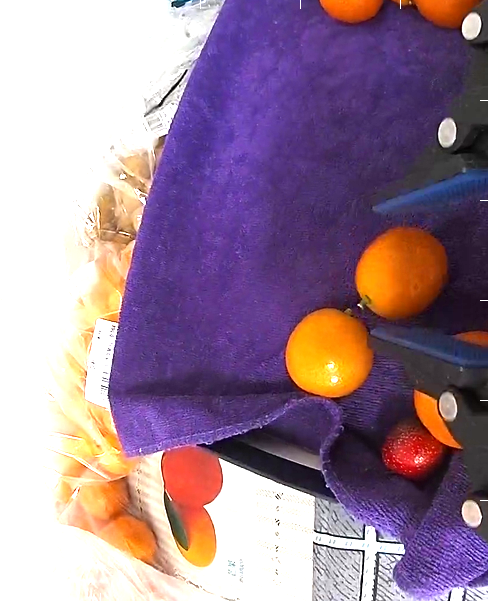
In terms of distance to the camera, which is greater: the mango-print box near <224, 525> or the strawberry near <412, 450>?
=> The mango-print box
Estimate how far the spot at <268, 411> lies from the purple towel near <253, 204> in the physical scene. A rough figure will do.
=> 0.11 m
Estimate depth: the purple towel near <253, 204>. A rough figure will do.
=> 0.20 m
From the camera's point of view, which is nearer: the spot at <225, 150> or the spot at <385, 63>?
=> The spot at <385, 63>
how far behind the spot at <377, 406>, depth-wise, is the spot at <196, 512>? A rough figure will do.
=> 0.06 m
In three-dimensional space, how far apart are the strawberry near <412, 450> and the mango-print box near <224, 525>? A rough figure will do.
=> 0.13 m
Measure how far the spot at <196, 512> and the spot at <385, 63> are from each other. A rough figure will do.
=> 0.28 m
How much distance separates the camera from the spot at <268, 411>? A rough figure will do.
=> 0.15 m
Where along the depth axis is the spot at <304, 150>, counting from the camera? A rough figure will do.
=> 0.18 m
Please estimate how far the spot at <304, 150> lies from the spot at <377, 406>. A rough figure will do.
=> 0.14 m
